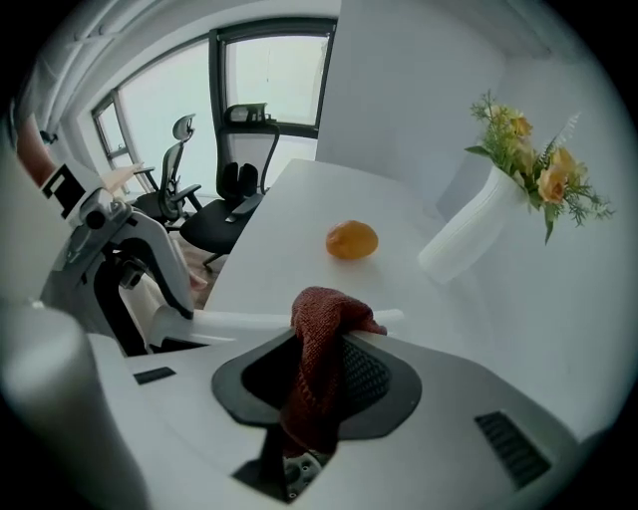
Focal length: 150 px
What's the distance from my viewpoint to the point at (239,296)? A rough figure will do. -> around 8 in
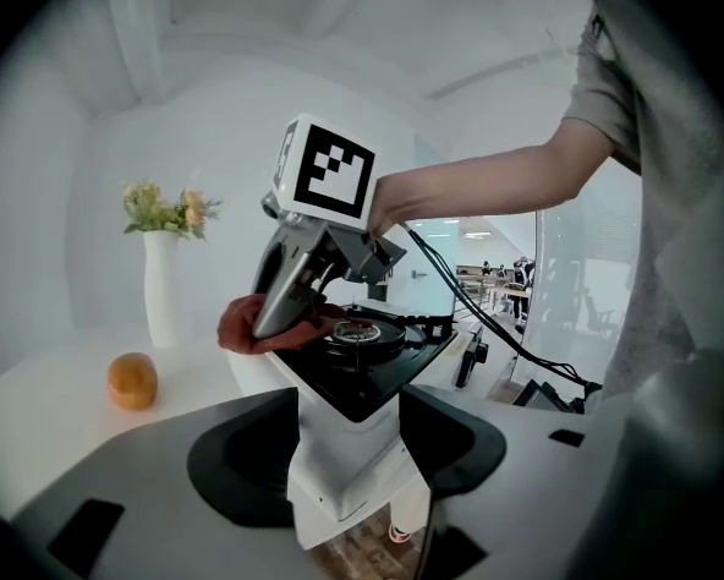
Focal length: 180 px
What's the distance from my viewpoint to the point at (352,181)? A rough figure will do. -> around 5 in
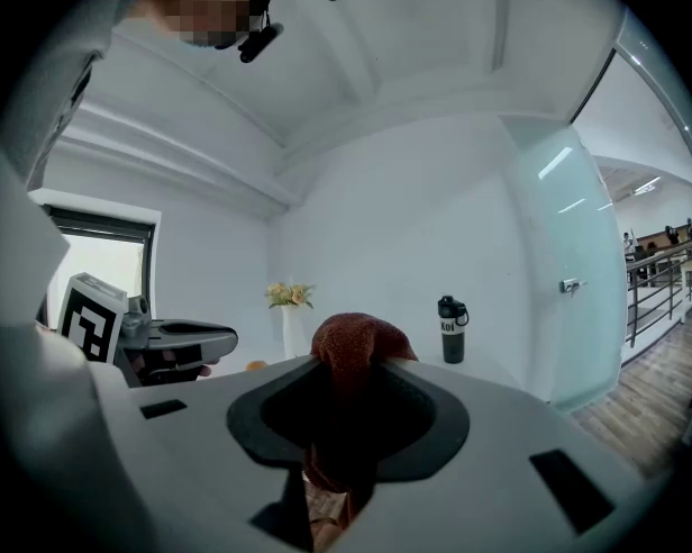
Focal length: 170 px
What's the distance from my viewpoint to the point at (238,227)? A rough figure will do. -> around 55 in
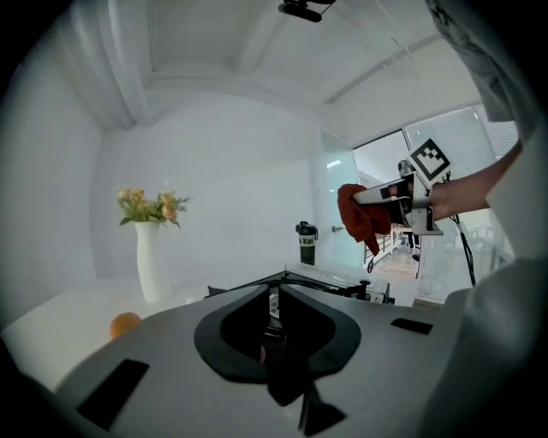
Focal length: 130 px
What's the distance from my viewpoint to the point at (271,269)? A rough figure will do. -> around 46 in
